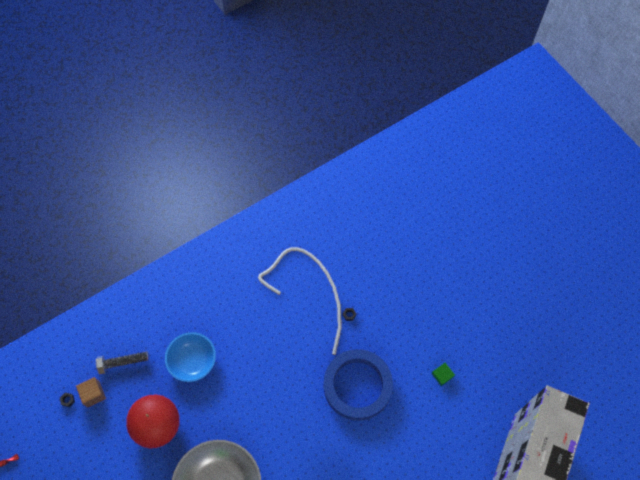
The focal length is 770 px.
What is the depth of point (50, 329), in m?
1.232
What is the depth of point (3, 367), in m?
1.207
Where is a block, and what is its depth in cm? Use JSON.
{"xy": [443, 374], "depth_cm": 118.5}
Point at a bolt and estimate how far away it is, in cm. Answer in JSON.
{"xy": [120, 361], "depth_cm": 119.1}
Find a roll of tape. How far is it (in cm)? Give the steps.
Position in the image: (367, 360)
Edge pixels: (358, 349), (358, 420)
Apparent size = 420 - 349 = 71 px
Physical size: about 10.8 cm
Depth = focal length * physical size / apparent size = 770 * 10.8 / 71 = 117.1 cm
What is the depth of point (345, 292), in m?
1.256
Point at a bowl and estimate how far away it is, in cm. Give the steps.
Position in the image: (190, 357)
Edge pixels: (172, 375), (208, 339)
Apparent size = sqrt((208 - 172)^2 + (375 - 339)^2) = 51 px
Physical size: about 7.8 cm
Depth = focal length * physical size / apparent size = 770 * 7.8 / 51 = 117.8 cm
